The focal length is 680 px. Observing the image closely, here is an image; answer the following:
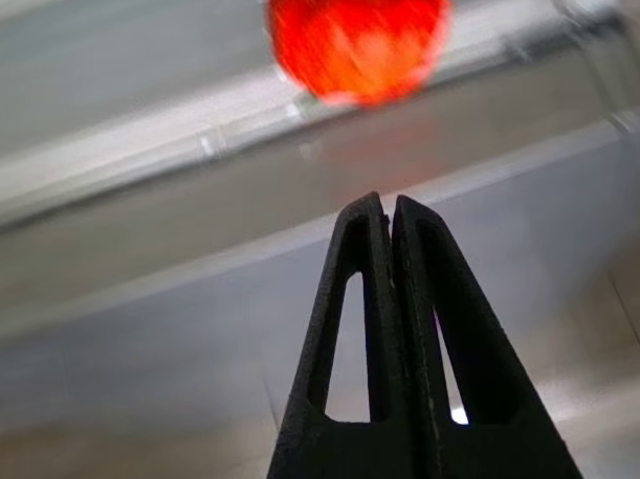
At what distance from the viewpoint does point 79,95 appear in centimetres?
39.9

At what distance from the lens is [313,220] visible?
379mm

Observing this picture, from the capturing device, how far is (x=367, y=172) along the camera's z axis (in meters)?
0.386

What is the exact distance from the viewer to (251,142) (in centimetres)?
39.9

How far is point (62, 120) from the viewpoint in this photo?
1.304 ft

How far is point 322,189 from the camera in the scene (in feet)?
1.269

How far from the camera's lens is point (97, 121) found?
396 mm

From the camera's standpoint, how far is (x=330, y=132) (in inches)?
15.62

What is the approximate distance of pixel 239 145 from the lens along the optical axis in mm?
399
